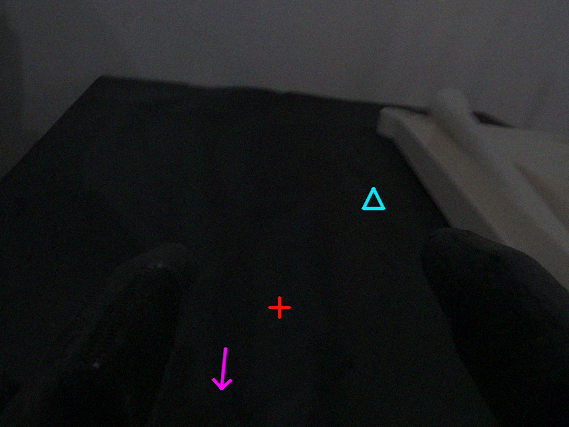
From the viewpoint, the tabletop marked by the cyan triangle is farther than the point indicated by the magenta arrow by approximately 19.9 centimeters.
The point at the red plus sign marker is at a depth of 25.9 centimeters.
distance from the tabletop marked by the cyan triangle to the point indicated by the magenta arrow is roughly 26.5 centimeters
